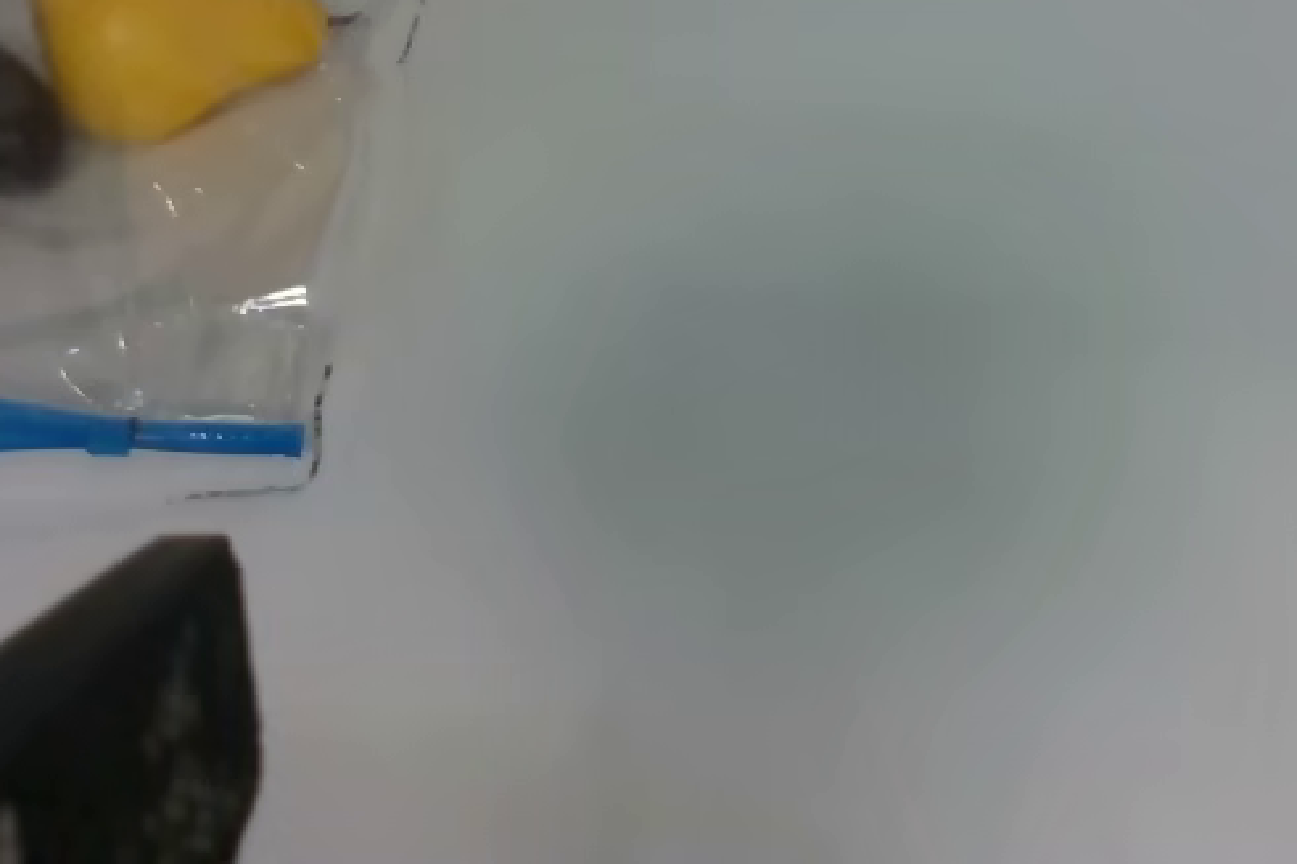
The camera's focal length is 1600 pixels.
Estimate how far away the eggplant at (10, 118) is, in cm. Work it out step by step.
Physical size ≈ 4.5 cm
Edge pixels: (10, 54), (10, 191)
Apparent size = 191 − 54 = 137 px
Distance from the camera = focal length × physical size / apparent size = 1600 × 4.5 / 137 = 52.6 cm
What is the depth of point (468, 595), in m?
0.420
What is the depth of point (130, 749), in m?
0.099
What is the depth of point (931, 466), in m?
0.443
